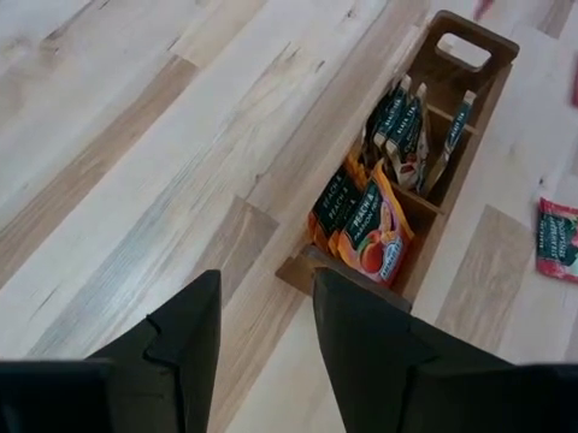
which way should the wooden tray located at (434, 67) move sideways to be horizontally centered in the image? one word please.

left

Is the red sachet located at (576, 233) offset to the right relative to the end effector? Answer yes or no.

Yes.

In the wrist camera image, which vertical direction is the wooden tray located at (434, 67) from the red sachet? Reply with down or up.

up

